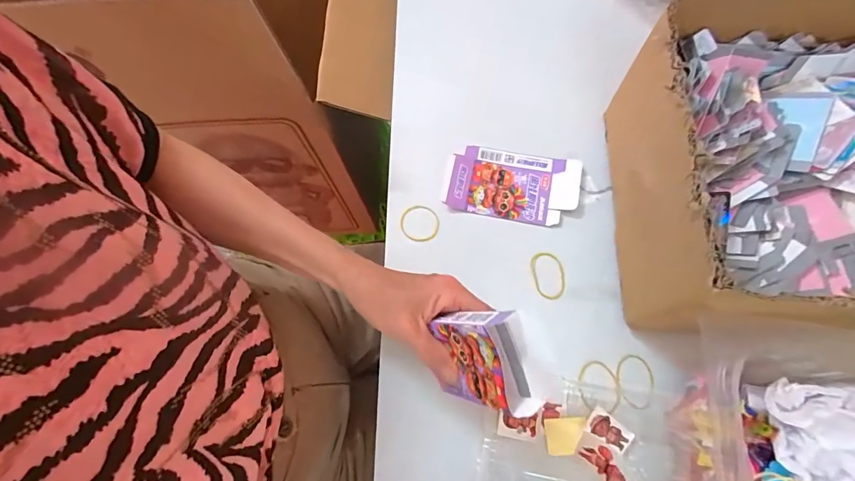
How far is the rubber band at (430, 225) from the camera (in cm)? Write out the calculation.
Edge pixels: (398, 223), (439, 223)
Real size ≈ 4.6 cm
Apparent size = 439 - 398 = 41 px
Focal length ≈ 410 px
Depth = focal length × real size / apparent size = 410 × 4.6 / 41 = 46.0 cm
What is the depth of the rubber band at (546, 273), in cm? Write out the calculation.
Edge pixels: (542, 252), (553, 300)
Real size ≈ 5.2 cm
Apparent size = √((553 - 542)² + (300 - 252)²) = 49 px
Depth = focal length × real size / apparent size = 410 × 5.2 / 49 = 43.5 cm
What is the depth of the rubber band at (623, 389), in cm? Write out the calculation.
Edge pixels: (635, 354), (635, 409)
Real size ≈ 5.2 cm
Apparent size = 409 - 354 = 55 px
Depth = focal length × real size / apparent size = 410 × 5.2 / 55 = 38.8 cm
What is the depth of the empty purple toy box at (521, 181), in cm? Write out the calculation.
Edge pixels: (445, 174), (580, 194)
Real size ≈ 15.5 cm
Apparent size = √((580 - 445)² + (194 - 174)²) = 136 px
Depth = focal length × real size / apparent size = 410 × 15.5 / 136 = 46.7 cm
